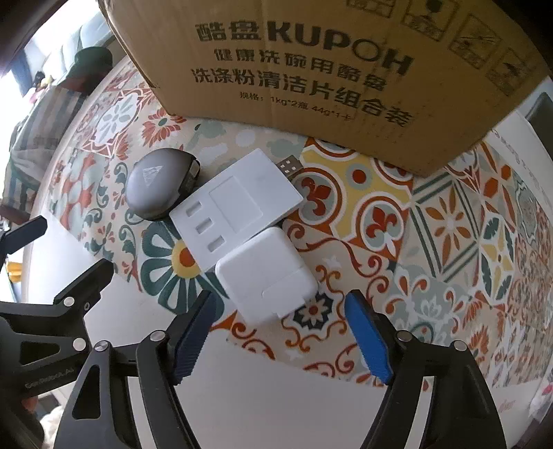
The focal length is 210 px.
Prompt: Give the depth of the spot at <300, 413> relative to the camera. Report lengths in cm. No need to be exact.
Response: 12 centimetres

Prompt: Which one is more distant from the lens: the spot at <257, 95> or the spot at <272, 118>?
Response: the spot at <272, 118>

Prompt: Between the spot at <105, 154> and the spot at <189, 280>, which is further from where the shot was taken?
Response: the spot at <105, 154>

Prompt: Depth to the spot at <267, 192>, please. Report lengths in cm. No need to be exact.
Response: 13 centimetres

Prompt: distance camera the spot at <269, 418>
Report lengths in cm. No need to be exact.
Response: 12 centimetres

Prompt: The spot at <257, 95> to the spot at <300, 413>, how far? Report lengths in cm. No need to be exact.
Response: 22 centimetres

